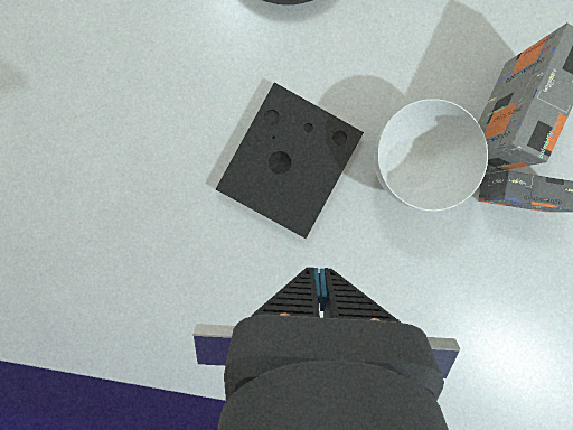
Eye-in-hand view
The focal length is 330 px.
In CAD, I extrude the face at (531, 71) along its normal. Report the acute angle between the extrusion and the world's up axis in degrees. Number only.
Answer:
90
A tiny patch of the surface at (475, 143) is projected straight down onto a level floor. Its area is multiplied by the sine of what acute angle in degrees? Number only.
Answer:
9
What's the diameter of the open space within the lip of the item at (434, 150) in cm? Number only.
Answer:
12
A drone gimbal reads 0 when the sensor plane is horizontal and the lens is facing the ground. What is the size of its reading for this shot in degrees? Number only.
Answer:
2
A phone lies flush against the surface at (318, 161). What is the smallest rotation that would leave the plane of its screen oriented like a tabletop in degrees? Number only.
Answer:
0
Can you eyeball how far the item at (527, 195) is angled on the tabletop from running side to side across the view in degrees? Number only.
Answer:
9
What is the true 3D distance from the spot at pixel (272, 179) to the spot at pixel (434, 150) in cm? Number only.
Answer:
22
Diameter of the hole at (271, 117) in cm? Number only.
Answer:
2
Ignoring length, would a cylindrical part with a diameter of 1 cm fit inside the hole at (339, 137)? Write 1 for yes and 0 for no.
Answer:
1
